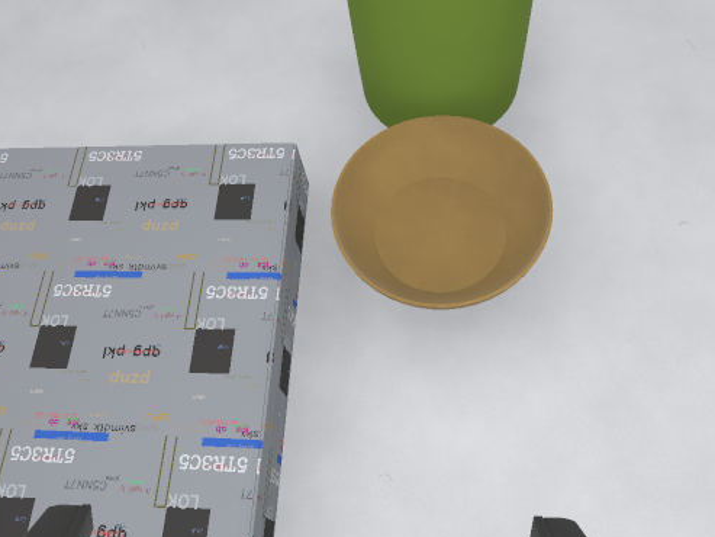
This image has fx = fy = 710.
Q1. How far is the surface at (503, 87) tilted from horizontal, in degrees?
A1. around 88°

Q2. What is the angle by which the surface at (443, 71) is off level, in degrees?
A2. around 89°

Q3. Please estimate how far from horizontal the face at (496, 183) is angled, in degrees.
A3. around 48°

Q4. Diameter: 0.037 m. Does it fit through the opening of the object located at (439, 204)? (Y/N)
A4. Y

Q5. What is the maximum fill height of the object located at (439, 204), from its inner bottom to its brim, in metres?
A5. around 0.023 m

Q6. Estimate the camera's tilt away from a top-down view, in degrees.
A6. around 25°

